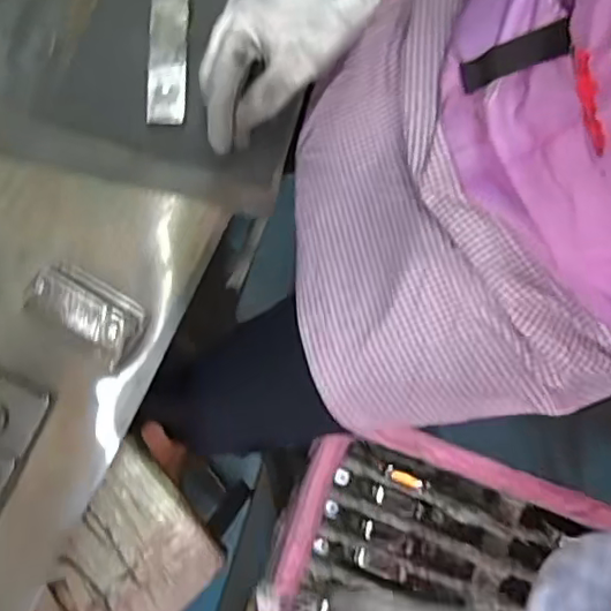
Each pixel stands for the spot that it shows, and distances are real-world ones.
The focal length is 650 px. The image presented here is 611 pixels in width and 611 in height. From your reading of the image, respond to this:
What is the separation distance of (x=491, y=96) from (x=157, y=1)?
0.241m

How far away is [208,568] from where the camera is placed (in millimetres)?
835

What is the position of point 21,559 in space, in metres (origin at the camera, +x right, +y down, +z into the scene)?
(-0.180, 0.157, 0.421)

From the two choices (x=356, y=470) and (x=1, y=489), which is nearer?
(x=1, y=489)

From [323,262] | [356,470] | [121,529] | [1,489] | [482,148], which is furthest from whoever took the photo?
[121,529]

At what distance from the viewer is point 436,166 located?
1.745 feet

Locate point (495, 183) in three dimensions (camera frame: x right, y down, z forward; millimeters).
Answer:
(143, -95, 510)

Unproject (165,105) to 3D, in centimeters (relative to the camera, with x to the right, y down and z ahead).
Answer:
(-9.5, -13.6, 41.9)

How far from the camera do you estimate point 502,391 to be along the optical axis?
561 millimetres

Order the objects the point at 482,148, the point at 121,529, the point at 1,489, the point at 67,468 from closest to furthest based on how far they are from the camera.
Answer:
the point at 1,489, the point at 67,468, the point at 482,148, the point at 121,529

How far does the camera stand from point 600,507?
70.2cm

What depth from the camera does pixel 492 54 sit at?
428 mm

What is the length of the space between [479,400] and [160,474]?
0.430 metres

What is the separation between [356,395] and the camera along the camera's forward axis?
0.573 meters

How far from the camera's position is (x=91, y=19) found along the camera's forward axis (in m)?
0.445

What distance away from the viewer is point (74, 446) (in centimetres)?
43.5

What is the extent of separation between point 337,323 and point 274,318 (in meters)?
0.095

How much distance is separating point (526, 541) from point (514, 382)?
0.244m

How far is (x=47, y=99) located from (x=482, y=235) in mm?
349

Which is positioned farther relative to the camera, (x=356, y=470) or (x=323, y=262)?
(x=356, y=470)

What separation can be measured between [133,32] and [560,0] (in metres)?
0.288

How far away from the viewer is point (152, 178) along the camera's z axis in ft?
1.473
